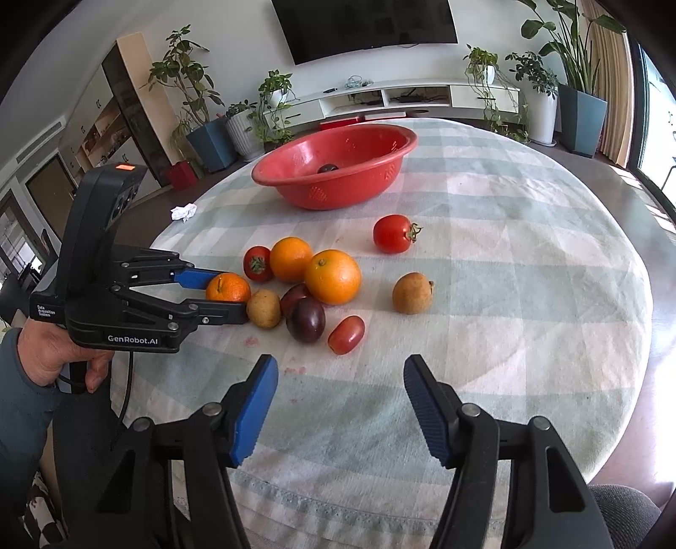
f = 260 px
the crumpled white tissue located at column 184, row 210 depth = 37.4 centimeters
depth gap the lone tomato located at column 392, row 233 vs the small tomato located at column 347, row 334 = 3.8 centimeters
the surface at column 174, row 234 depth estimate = 36.2 centimeters
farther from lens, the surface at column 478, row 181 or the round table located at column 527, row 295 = the surface at column 478, row 181
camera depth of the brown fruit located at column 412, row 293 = 15.5 centimeters
